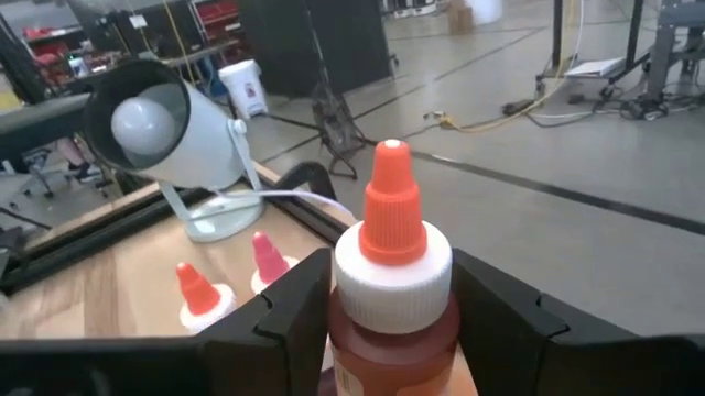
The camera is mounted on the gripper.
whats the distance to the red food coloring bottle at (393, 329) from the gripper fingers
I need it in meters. 0.03 meters away.
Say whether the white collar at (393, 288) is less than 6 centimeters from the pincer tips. yes
